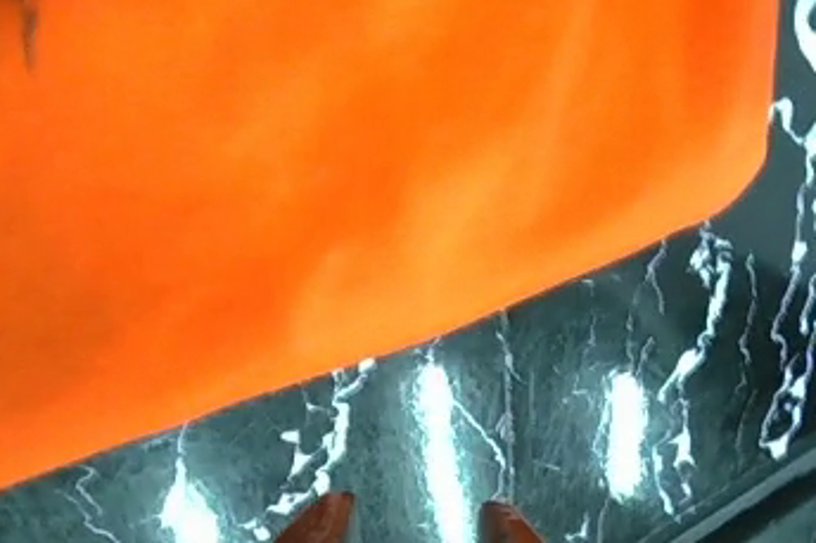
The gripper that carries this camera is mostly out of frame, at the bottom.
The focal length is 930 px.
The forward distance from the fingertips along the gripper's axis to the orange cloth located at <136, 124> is 2.0 inches.
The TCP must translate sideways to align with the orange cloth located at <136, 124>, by 1.8 inches to the left.
